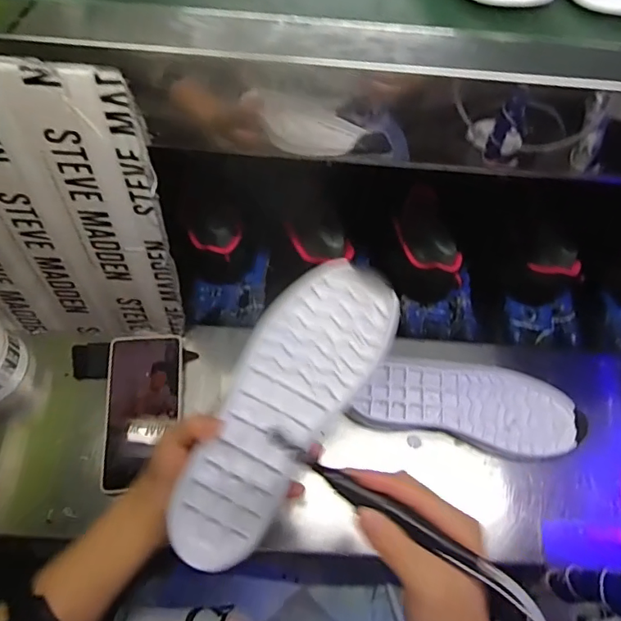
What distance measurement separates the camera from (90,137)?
1.205ft

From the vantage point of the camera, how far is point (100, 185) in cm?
40.4

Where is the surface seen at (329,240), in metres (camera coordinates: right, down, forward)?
(0.023, -0.083, 0.599)

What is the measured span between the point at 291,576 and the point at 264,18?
594mm

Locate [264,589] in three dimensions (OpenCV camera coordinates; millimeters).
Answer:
(-54, 328, 593)

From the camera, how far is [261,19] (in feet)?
1.10

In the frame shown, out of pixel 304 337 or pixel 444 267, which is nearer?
pixel 304 337

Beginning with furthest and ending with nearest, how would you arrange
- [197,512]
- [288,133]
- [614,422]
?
[614,422], [288,133], [197,512]

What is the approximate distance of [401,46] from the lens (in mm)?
329

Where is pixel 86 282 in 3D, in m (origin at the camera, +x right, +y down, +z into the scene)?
(-0.230, -0.029, 0.517)

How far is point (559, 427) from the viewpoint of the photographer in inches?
22.26

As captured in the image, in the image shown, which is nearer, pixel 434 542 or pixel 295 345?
pixel 434 542

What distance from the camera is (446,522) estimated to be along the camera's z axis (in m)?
0.32

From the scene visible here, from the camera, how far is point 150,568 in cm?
60.1

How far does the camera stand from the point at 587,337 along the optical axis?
2.209ft

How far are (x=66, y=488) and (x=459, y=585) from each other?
0.80m

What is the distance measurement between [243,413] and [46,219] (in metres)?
0.24

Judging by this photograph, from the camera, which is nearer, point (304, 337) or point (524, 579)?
point (304, 337)

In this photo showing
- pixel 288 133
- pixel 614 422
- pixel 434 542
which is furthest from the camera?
pixel 614 422

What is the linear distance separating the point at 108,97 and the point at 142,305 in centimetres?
25.2

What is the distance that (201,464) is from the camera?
15.98 inches

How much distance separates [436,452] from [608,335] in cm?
31.1

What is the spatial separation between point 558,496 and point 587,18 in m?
0.46
